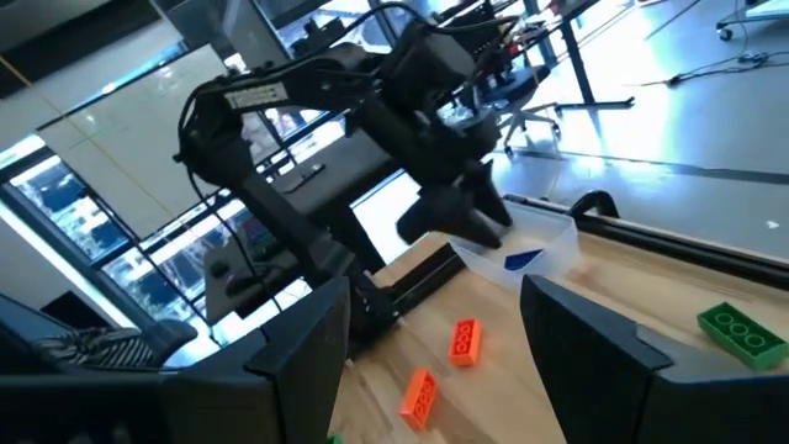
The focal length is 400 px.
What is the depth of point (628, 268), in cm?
54.1
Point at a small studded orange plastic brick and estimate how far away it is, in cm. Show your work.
Position in the image: (466, 337)
Endpoints: (462, 365), (468, 319)
Size in the image = √((468 − 462)² + (365 − 319)²) = 46 px
Actual size ≈ 6.7 cm
Depth = focal length × actual size ÷ size in the image = 400 × 6.7 ÷ 46 = 58.3 cm
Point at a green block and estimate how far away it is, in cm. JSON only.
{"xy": [746, 339], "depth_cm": 37.0}
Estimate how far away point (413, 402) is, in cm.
49.0
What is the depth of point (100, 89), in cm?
298.0
